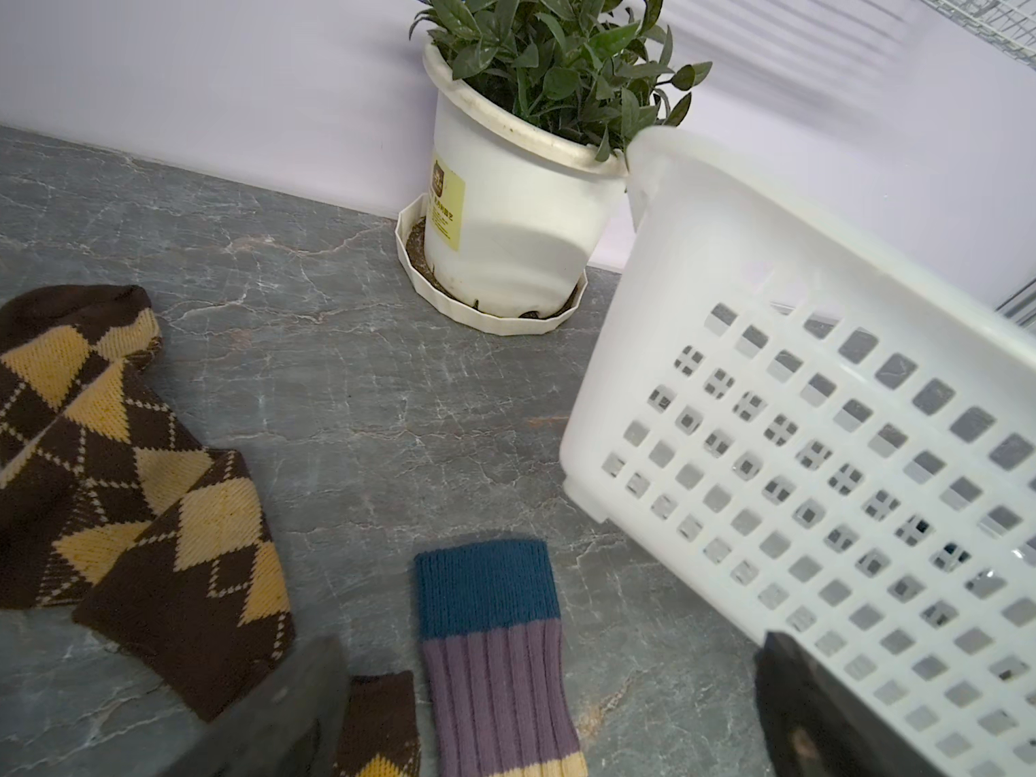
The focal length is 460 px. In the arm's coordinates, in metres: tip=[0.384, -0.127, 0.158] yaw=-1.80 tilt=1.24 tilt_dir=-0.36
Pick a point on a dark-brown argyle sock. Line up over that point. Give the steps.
Dark-brown argyle sock: at (115, 520)
Spot straight below the gripper: (426, 761)
Error right in the picture ≈ -0.147 m
Error up in the picture ≈ 0.072 m
Picture right, in the arm's axes = (cos(yaw), sin(yaw)) = (cos(-1.80), sin(-1.80)) = (-0.227, -0.974)
Picture up, in the arm's axes = (-sin(yaw), cos(yaw)) = (0.974, -0.227)
Move = error right × picture right + error up × picture up = -0.147 × (-0.227, -0.974) + 0.072 × (0.974, -0.227) = (0.103, 0.127) m
Target = tip + move = (0.384, -0.127) + (0.103, 0.127) = (0.487, 0.000) m
Length of the move = √(0.103² + 0.127²) = 0.164 m
Lined up already (within 0.02 m)? 0.164 ≥ 0.02, so no
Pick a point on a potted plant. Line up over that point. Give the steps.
Potted plant: at (550, 77)
Spot straight below the gripper: (426, 761)
Error right in the picture ≈ -0.006 m (as if seen from straight overhead; perspective puts the point's pixel right of the landing spot)
Error up in the picture ≈ 0.249 m
Picture right, in the arm's axes = (cos(yaw), sin(yaw)) = (cos(-1.80), sin(-1.80)) = (-0.227, -0.974)
Picture up, in the arm's axes = (-sin(yaw), cos(yaw)) = (0.974, -0.227)
Move = error right × picture right + error up × picture up = -0.006 × (-0.227, -0.974) + 0.249 × (0.974, -0.227) = (0.244, -0.051) m
Target = tip + move = (0.384, -0.127) + (0.244, -0.051) = (0.628, -0.178) m
Length of the move = √(0.244² + (-0.051)²) = 0.249 m
Lined up already (within 0.02 m)? 0.249 ≥ 0.02, so no
